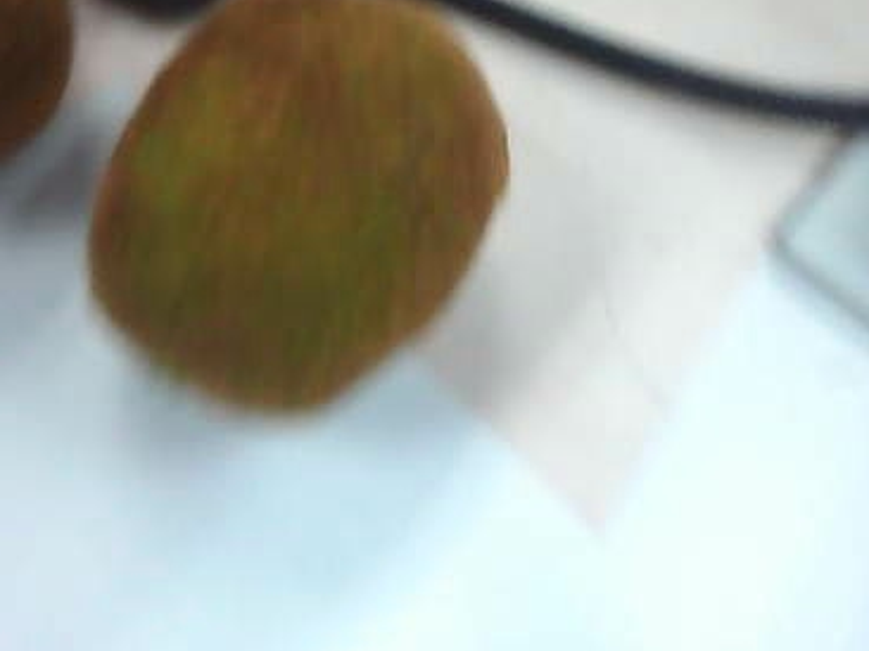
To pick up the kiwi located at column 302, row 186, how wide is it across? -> 5.2 cm
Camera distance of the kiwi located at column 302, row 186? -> 14.6 cm
